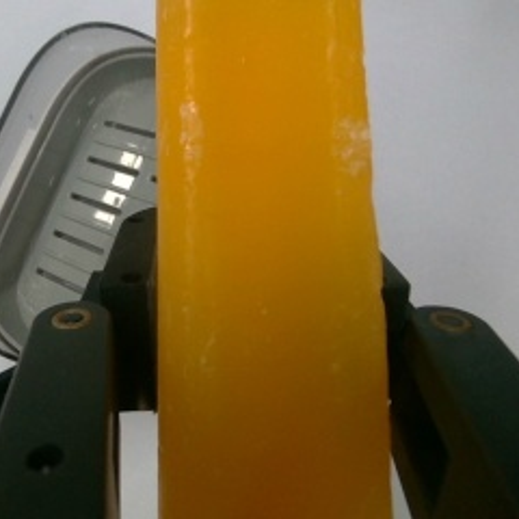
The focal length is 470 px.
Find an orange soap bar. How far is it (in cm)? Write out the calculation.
Location: (275, 368)
Edge pixels: (157, 261), (378, 257)
Apparent span = √((378 - 157)² + (261 - 257)²) = 221 px
True span ≈ 3.5 cm
Distance = focal length × true span / apparent span = 470 × 3.5 / 221 = 7.4 cm
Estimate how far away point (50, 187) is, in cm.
18.9
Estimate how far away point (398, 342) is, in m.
0.080
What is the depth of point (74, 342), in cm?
7.1
